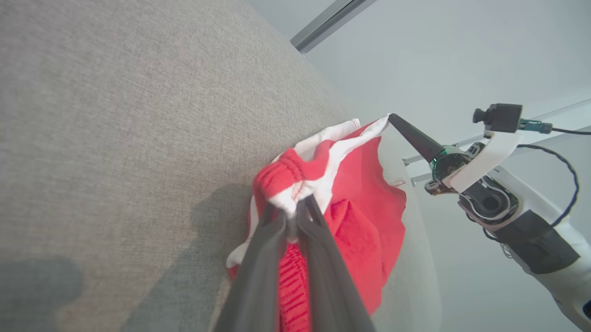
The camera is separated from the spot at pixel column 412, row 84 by 80.0 centimetres.
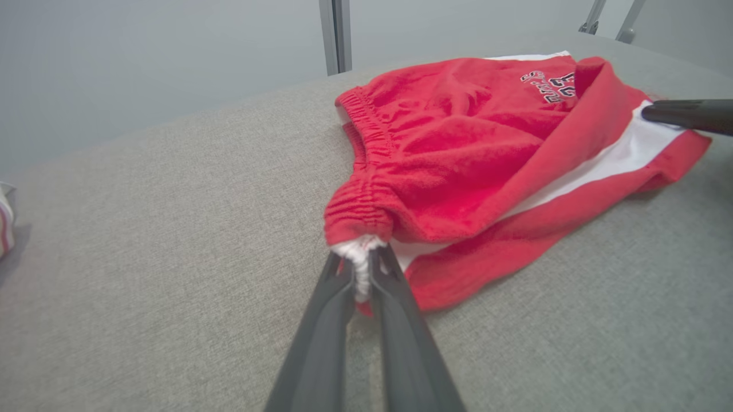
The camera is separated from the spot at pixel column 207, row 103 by 55.0 centimetres.
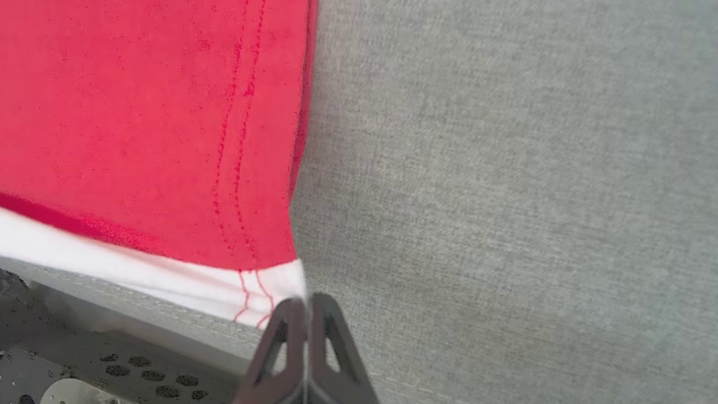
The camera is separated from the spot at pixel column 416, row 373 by 13.4 centimetres.
